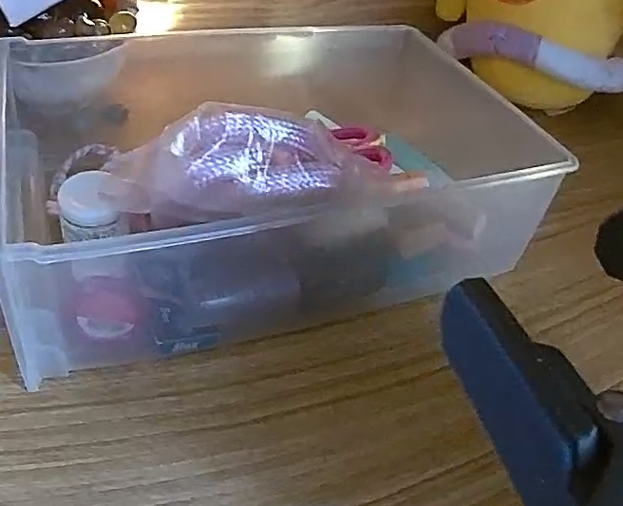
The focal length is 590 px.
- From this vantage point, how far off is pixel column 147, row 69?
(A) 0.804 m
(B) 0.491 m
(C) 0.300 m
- C
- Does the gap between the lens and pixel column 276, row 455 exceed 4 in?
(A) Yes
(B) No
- A
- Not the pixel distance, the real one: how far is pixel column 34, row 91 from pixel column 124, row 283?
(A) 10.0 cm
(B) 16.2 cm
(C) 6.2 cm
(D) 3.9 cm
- B
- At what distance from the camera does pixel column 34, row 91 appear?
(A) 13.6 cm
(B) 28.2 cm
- B
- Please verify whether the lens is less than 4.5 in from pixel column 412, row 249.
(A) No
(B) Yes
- A
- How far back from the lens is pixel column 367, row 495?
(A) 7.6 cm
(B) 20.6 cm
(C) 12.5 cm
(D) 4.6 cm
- B
